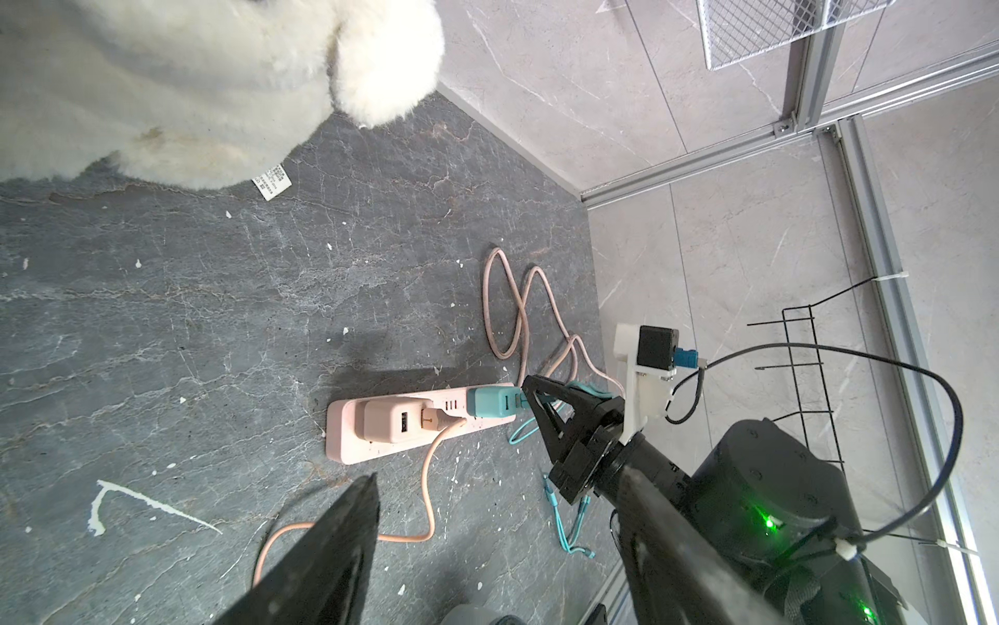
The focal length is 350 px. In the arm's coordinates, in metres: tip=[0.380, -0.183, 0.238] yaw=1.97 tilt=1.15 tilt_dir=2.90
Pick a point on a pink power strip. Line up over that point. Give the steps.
Pink power strip: at (348, 448)
Where the gripper would land: (221, 462)
Offset right in the image: about 0.070 m
Offset up in the image: about 0.006 m
Image right, in the arm's axes = (cos(yaw), sin(yaw)) = (cos(1.97), sin(1.97)) = (-0.389, 0.921)
Image up, in the arm's axes = (-sin(yaw), cos(yaw)) = (-0.921, -0.389)
Move = offset right * image right + offset up * image up = 0.070 * (-0.389, 0.921) + 0.006 * (-0.921, -0.389) = (-0.033, 0.062) m
New position = tip + move = (0.380, -0.183) + (-0.033, 0.062) = (0.347, -0.121) m
Distance to move = sqrt((-0.033)^2 + 0.062^2) = 0.070 m
Lined up before moving (within 0.02 m)? 0.070 >= 0.02, so no
